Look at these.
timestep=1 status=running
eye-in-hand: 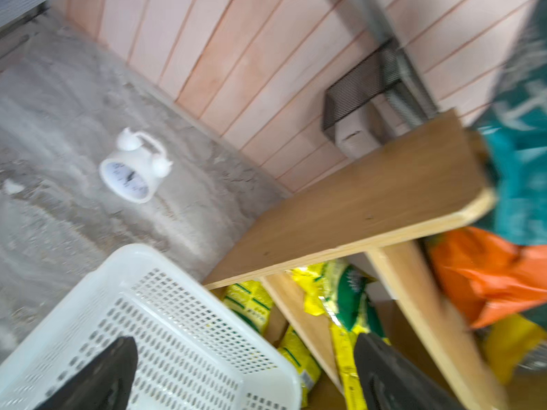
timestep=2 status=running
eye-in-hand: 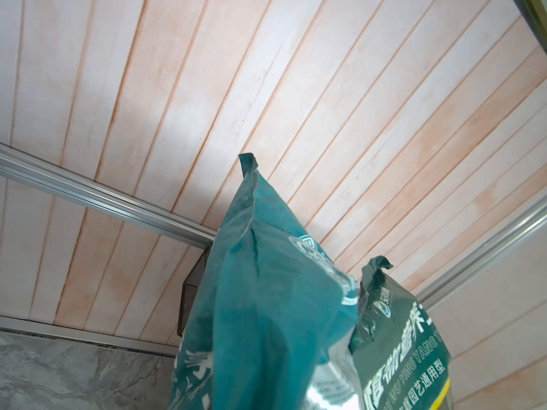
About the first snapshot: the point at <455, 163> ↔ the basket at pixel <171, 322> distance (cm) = 40.7
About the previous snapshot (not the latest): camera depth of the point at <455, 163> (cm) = 23.4
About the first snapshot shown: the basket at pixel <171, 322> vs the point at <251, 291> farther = point at <251, 291>
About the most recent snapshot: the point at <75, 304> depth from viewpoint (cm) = 46.3
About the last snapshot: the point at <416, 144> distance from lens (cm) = 51.1
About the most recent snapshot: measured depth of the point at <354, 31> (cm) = 37.9
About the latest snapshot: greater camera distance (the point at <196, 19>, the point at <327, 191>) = point at <327, 191>
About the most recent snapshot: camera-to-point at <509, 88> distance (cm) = 49.6
